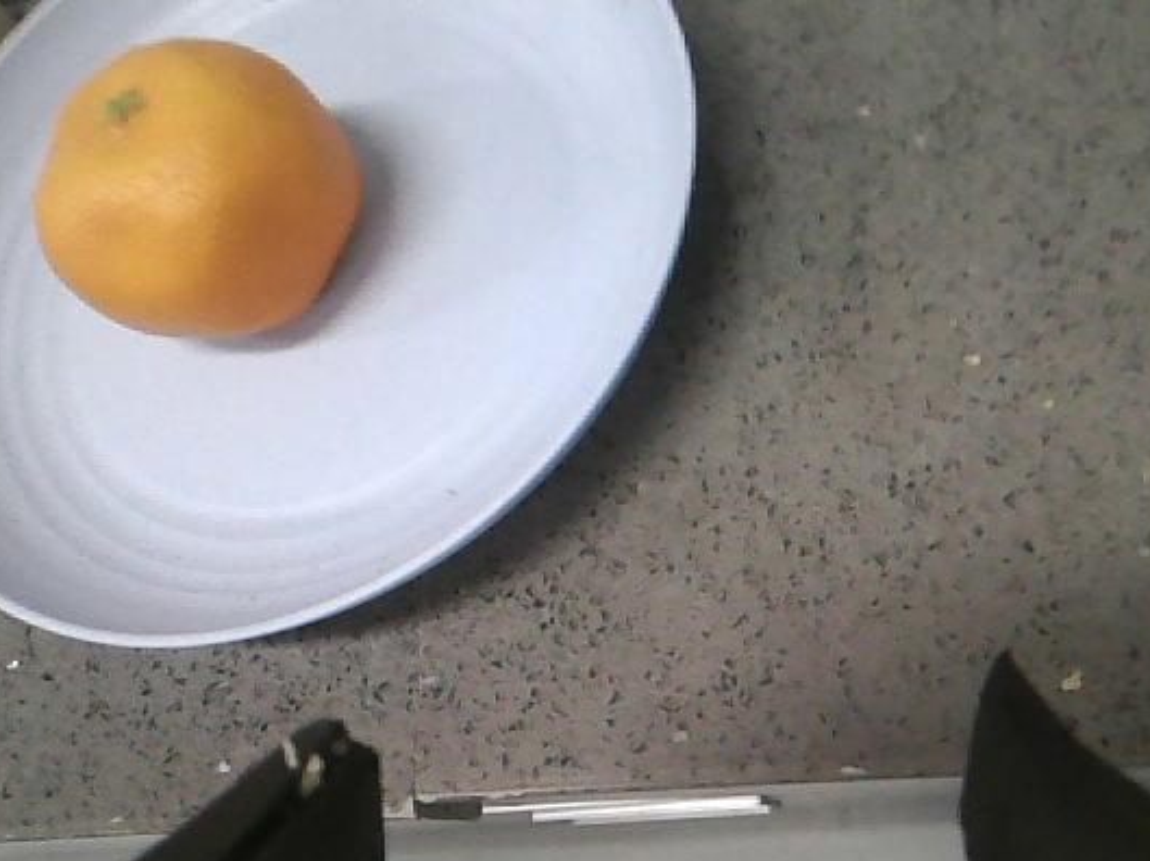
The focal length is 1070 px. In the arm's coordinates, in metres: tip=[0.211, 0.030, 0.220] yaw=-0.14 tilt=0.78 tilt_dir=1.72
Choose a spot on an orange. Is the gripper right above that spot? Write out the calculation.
Orange: pixel (198, 190)
Spot straight below the gripper: (816, 848)
Error right in the image ~ -0.115 m
Error up in the image ~ 0.137 m
Image right, in the arm's axes = (cos(yaw), sin(yaw)) = (cos(-0.14), sin(-0.14)) = (0.990, -0.140)
Image up, in the arm's axes = (-sin(yaw), cos(yaw)) = (0.140, 0.990)
Move = error right * image right + error up * image up = -0.115 * (0.990, -0.140) + 0.137 * (0.140, 0.990) = (-0.095, 0.152) m
Target = tip + move = (0.211, 0.030) + (-0.095, 0.152) = (0.116, 0.182) m
Distance to move = sqrt((-0.095)**2 + 0.152**2) = 0.179 m
Lined up (within 0.02 m)? 0.179 >= 0.02, so no
